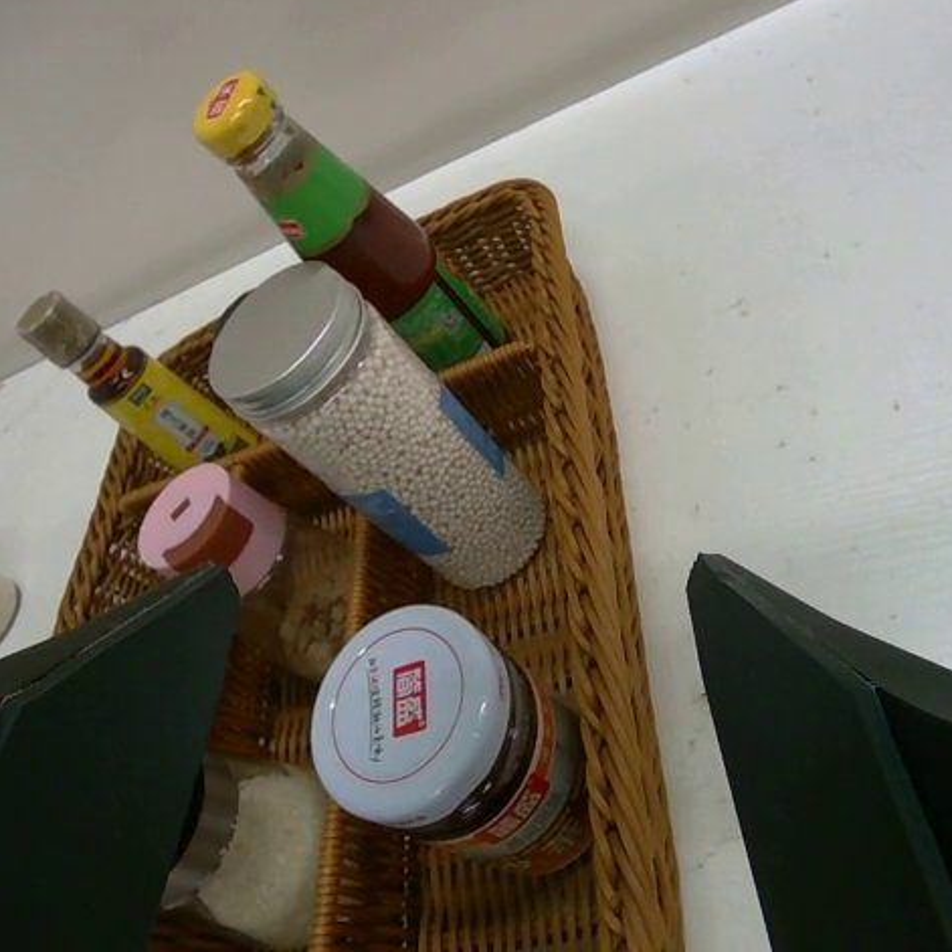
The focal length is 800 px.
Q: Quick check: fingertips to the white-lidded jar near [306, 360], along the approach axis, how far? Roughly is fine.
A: Looks like 105 mm.
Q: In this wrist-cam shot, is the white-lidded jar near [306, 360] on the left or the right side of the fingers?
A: Left.
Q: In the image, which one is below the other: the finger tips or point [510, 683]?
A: Point [510, 683] appears below the finger tips in the image.
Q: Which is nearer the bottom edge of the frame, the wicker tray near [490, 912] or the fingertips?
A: The wicker tray near [490, 912] is closer to the bottom edge than the fingertips.
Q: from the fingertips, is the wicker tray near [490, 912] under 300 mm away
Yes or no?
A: Yes
